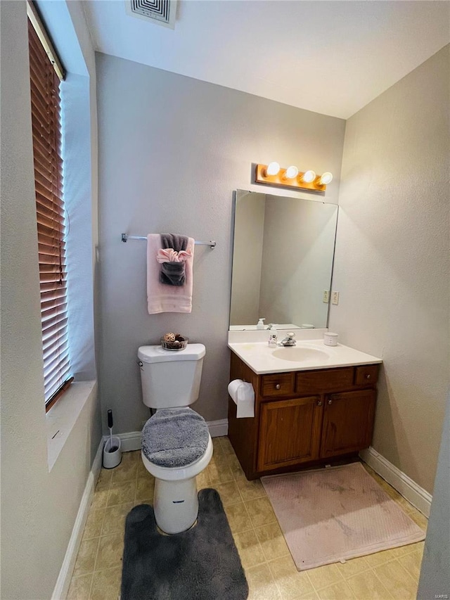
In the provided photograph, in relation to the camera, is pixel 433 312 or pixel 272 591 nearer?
pixel 272 591

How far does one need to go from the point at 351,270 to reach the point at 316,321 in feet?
1.65

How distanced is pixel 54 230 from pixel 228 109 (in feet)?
4.54

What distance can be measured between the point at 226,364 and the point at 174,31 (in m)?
2.02

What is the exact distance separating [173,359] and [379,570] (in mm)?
1405

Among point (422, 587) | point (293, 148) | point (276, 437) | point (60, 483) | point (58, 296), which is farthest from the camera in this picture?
point (293, 148)

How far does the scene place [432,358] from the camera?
1336 millimetres

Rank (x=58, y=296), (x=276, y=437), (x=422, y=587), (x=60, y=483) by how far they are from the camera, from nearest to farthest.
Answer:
(x=422, y=587) < (x=60, y=483) < (x=58, y=296) < (x=276, y=437)

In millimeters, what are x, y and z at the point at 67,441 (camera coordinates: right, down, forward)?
(-664, 595, 1023)

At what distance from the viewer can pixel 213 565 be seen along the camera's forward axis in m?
1.08

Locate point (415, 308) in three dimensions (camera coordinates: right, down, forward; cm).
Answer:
(111, 5, 141)

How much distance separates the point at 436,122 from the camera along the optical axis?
132 centimetres

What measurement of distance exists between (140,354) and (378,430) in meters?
1.68

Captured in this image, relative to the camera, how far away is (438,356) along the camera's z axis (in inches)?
51.6

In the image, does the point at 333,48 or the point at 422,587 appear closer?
the point at 422,587

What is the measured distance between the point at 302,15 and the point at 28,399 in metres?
1.97

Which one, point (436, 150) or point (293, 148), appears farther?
point (293, 148)

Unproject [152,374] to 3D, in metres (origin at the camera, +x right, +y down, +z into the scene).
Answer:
(-0.46, 0.47, 1.55)

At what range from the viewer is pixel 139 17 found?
120 centimetres

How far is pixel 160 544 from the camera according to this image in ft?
3.81

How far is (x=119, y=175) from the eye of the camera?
154 centimetres

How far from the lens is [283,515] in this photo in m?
1.32

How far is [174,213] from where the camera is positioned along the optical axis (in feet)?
5.44
